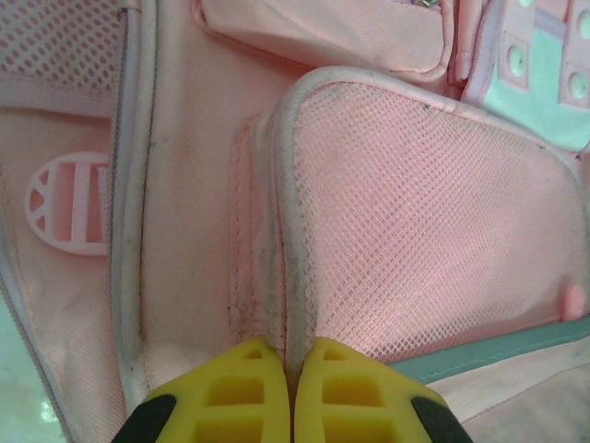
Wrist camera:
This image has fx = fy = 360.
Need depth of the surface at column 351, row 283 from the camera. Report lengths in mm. 105 mm
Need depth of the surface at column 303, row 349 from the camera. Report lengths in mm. 82 mm
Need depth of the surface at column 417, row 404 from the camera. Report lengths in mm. 62 mm
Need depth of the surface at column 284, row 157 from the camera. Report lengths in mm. 90 mm
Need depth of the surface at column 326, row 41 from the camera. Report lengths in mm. 123 mm
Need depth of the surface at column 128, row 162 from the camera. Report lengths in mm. 109 mm
